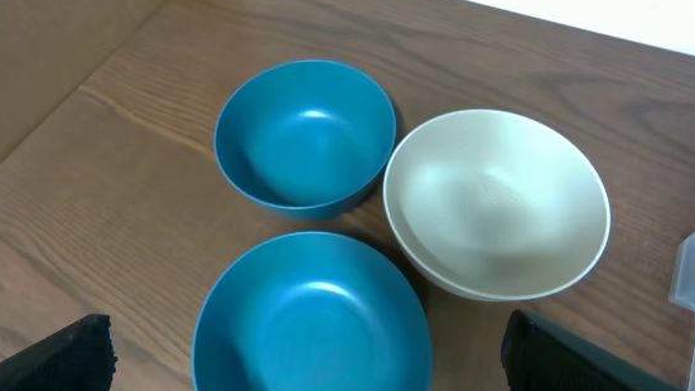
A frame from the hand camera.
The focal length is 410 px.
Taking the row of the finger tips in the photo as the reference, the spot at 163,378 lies below it.
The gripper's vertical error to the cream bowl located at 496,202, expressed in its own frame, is 108 mm down.
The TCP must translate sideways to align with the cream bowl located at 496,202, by 186 mm right.
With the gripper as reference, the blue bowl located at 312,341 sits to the right.
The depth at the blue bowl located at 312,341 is 341 mm.
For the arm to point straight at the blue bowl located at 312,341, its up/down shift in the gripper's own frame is 191 mm down.
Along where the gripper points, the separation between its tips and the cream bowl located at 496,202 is 271 mm.
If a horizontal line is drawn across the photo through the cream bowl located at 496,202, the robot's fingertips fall below it.
